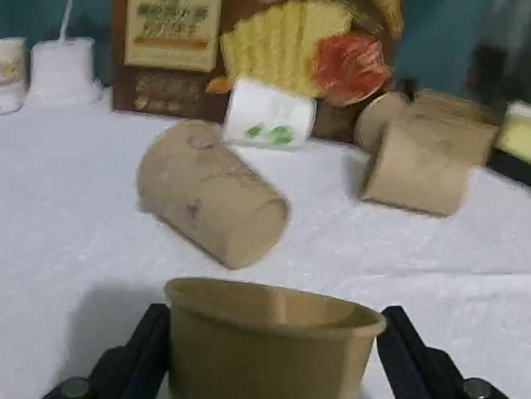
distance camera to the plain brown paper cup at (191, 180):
8.9 in
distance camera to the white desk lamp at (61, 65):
17.6 in
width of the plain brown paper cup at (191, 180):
2.4 in
